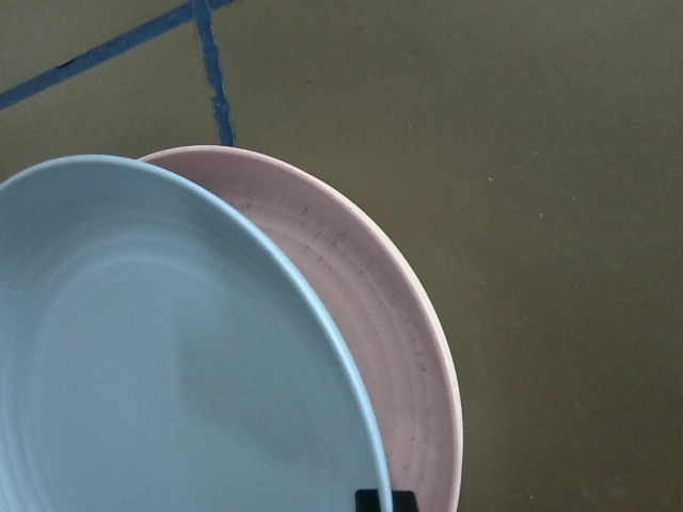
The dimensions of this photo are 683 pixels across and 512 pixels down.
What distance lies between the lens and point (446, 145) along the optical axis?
0.697 feet

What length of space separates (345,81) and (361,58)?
1.2cm

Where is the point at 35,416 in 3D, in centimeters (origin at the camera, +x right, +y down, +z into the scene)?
(-13.3, 7.1, 21.4)

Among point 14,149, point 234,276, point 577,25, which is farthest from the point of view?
point 14,149

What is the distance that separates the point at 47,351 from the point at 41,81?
0.587ft

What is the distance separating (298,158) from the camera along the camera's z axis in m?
0.237

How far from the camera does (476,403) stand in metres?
0.211

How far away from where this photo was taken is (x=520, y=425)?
0.674 feet

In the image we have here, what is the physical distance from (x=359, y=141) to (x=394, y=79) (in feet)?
0.102

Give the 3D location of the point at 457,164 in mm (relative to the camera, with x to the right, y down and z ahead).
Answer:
(49, -38, 211)

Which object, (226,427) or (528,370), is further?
(528,370)

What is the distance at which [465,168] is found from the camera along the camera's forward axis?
21.0 cm

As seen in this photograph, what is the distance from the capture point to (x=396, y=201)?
22.0 centimetres

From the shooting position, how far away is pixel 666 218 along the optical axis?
18.5 centimetres

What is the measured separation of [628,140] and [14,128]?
0.336m

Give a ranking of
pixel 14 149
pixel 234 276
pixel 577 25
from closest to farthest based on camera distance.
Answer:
pixel 234 276 < pixel 577 25 < pixel 14 149

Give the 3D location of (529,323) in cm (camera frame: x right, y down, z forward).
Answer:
(7.7, 2.8, 20.3)

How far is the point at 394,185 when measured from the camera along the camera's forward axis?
22.0 cm

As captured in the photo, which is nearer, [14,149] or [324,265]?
[324,265]

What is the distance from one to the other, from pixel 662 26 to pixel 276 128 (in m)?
0.164

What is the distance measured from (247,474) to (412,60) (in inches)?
7.16

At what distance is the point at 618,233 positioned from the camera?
0.191m
